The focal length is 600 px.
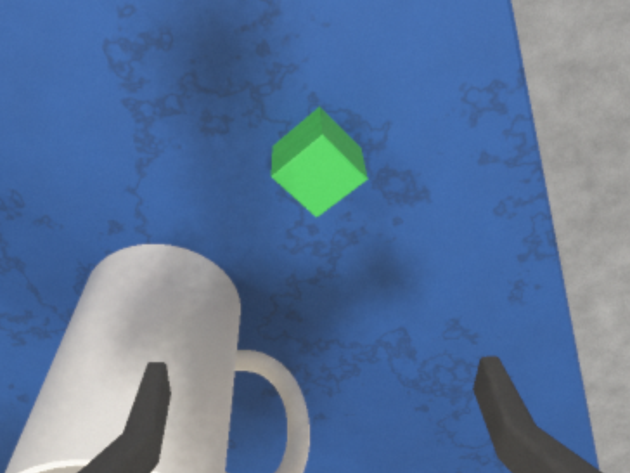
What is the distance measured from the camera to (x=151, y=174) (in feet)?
0.862

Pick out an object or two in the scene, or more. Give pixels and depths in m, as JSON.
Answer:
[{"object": "cube", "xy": [317, 163], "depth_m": 0.232}, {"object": "mug", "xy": [101, 387], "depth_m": 0.217}]

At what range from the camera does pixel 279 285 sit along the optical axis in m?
0.304

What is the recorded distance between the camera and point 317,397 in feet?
1.171

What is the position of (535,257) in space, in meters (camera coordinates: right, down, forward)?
(0.106, 0.010, 0.299)

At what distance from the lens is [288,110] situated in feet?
0.810

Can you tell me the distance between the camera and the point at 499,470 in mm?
404

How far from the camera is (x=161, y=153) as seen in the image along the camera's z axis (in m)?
0.257

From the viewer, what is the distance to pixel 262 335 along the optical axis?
325 mm

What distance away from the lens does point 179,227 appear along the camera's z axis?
28.1cm
